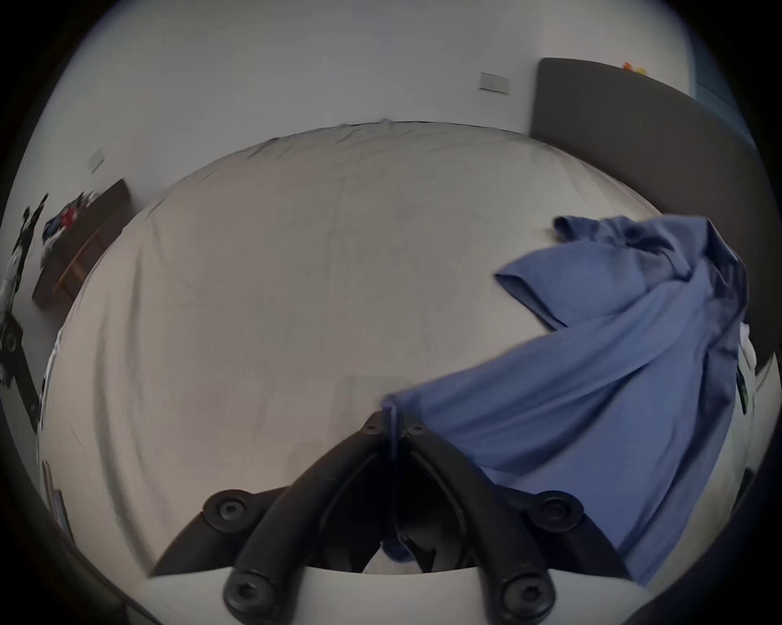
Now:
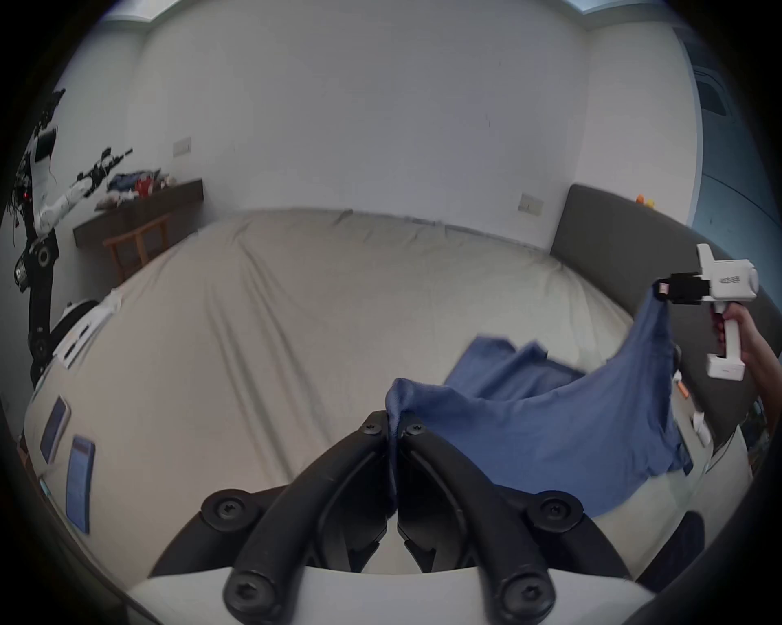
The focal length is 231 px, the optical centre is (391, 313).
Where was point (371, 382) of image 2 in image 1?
[204, 353]
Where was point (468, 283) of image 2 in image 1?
[413, 161]
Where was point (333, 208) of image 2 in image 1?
[256, 144]
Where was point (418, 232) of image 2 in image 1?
[353, 133]
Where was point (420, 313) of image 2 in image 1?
[320, 210]
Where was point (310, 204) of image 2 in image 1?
[230, 149]
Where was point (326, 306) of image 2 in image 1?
[193, 248]
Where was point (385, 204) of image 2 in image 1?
[313, 118]
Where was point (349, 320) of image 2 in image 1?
[210, 256]
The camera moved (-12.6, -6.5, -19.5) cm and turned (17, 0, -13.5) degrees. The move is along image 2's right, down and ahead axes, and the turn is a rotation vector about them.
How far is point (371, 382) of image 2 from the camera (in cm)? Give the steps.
In image 1: (204, 353)
Lens distortion: too large to triangulate
Estimated depth ≈ 32.7 cm
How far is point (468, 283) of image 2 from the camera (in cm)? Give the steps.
In image 1: (413, 161)
Lens distortion: too large to triangulate
Estimated depth ≈ 64.2 cm
